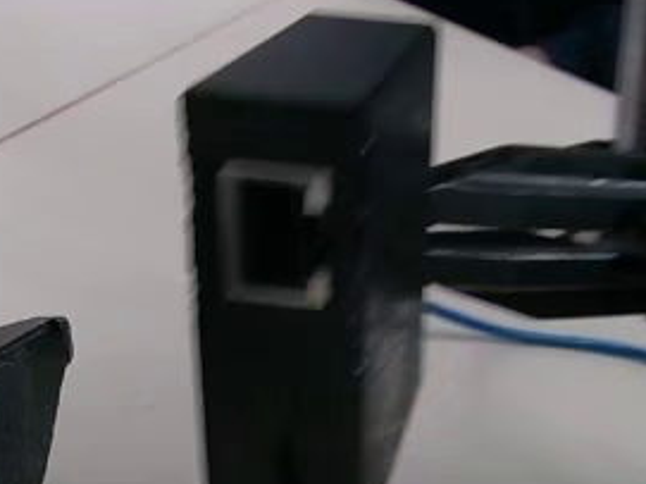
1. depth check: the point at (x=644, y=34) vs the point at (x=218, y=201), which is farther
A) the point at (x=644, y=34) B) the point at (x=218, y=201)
A)
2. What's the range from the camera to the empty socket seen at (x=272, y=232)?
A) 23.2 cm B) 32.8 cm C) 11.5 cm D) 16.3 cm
C)
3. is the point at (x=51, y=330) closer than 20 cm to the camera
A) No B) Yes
B)
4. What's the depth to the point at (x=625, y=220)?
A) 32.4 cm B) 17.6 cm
B)
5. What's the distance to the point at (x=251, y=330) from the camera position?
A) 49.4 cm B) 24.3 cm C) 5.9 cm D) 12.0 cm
D)
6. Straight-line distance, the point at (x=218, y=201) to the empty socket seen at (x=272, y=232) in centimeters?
0.8 cm.
